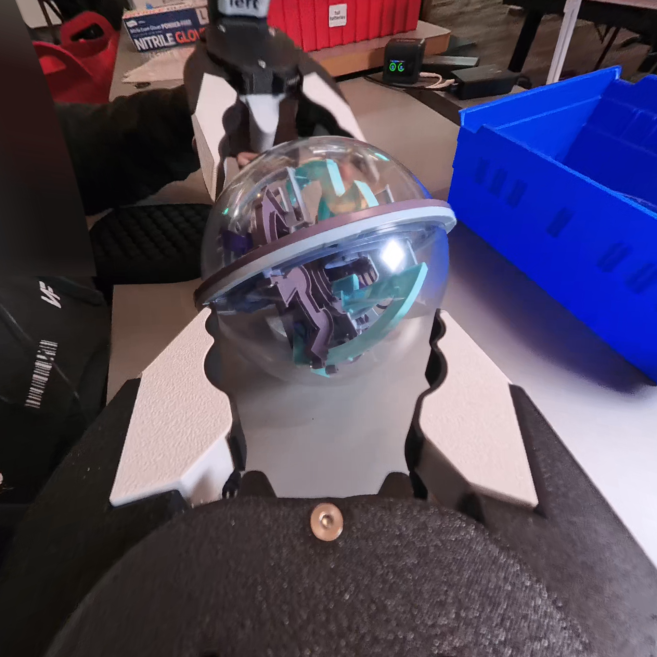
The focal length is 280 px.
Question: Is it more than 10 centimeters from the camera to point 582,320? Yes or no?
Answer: yes

